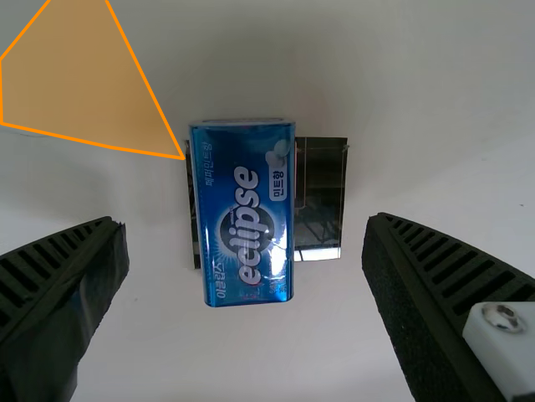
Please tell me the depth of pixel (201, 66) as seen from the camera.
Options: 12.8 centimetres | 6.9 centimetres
12.8 centimetres
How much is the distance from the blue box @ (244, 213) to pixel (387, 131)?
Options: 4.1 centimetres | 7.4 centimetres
7.4 centimetres
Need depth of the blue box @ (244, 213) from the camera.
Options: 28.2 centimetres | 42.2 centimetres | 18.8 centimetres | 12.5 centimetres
12.5 centimetres
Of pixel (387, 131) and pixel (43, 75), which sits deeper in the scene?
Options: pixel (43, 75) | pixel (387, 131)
pixel (387, 131)
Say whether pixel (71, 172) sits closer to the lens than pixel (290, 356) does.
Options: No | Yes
Yes
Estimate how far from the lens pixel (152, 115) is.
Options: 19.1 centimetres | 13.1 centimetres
13.1 centimetres
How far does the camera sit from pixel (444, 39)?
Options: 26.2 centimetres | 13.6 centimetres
13.6 centimetres
